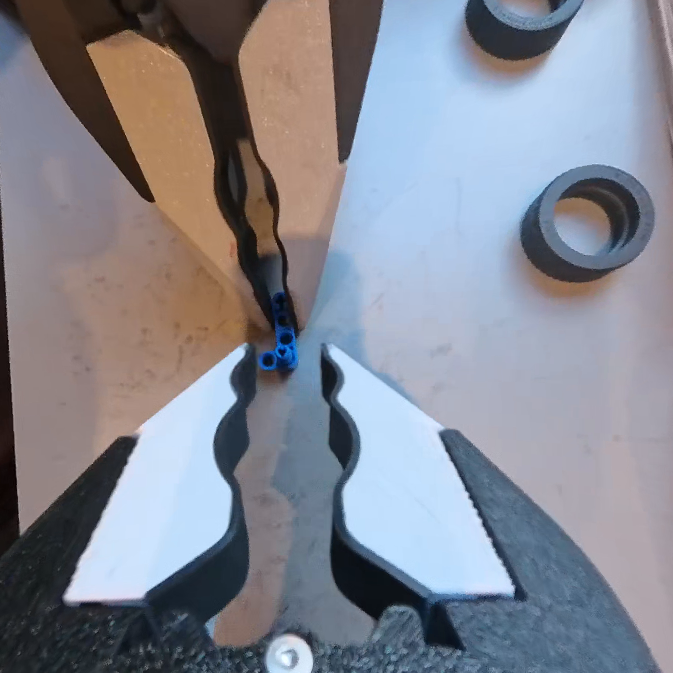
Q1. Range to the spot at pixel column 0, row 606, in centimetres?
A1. 5.1cm

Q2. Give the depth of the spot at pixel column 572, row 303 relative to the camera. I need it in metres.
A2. 0.184m

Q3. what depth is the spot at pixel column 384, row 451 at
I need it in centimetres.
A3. 8.9cm

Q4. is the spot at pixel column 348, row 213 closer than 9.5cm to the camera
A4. no

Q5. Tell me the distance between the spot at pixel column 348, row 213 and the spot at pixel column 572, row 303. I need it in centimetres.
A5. 9.8cm

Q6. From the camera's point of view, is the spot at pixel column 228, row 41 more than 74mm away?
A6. yes

